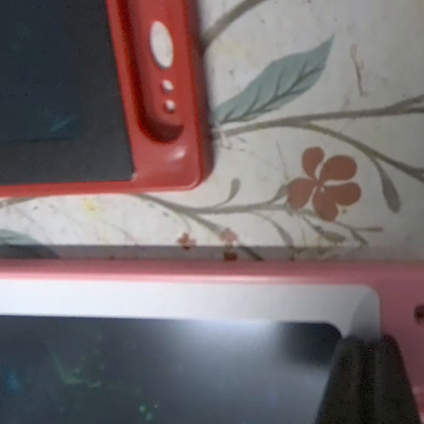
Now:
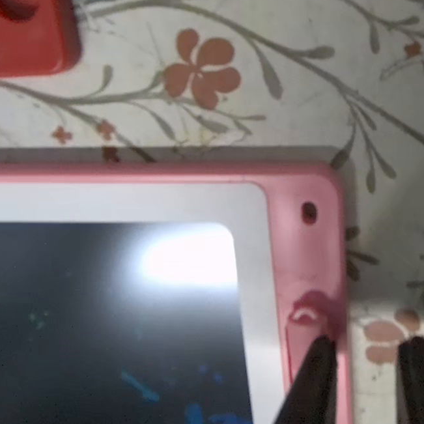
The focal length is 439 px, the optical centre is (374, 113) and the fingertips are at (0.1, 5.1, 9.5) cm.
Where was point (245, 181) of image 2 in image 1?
[358, 283]
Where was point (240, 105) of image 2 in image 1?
[358, 217]
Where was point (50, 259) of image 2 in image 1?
[163, 353]
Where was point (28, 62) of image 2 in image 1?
[168, 178]
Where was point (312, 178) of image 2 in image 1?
out of view
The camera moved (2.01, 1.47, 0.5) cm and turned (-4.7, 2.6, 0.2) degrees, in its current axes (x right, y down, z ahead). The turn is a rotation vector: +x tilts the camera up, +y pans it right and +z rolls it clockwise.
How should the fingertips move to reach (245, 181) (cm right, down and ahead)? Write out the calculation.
Match in image 1: (358, 283)
Lens distortion: small
Without the rotation = (358, 283) rotated by (4.7, -2.6, -0.2) degrees = (339, 243)
Shift in x = 339 - 245 = 94 px
Pixels from centre = 339 - 374 = -35 px
Depth = (focal length * move right - pixels from centre * move ahead) / shift = (439 * 2.01 - (-35) * 0.5) / 94 = (882.39 - (-17.5)) / 94 = 899.89 / 94 = 9.6 cm
Right of the camera = (x - centre x) * depth / focal length = (245 - 374) * 9.6 / 439 = -2.8 cm
Down from the camera = (y - centre y) * depth / focal length = (181 - 113) * 9.6 / 439 = 1.5 cm
From the fingertips = (right, down, depth) - fingertips = (-2.8, 1.5, 9.6) - (0.1, 5.1, 9.5) = (-2.9, -3.6, 0.1) cm
If I closed now, would that point be between the fingertips? no
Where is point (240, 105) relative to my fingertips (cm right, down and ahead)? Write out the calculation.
Match in image 1: (358, 217)
Lens distortion: small
Without the rotation = (358, 217) rotated by (4.7, -2.6, -0.2) degrees = (339, 180)
Shift in x = 339 - 240 = 99 px
Pixels from centre = 339 - 374 = -35 px
Depth = (focal length * move right - pixels from centre * move ahead) / shift = (439 * 2.01 - (-35) * 0.5) / 99 = (882.39 - (-17.5)) / 99 = 899.89 / 99 = 9.1 cm
Right of the camera = (x - centre x) * depth / focal length = (240 - 374) * 9.1 / 439 = -2.8 cm
Down from the camera = (y - centre y) * depth / focal length = (105 - 113) * 9.1 / 439 = -0.2 cm
From the fingertips = (right, down, depth) - fingertips = (-2.8, -0.2, 9.1) - (0.1, 5.1, 9.5) = (-2.9, -5.3, -0.4) cm
If I closed now, would that point be between the fingertips? no
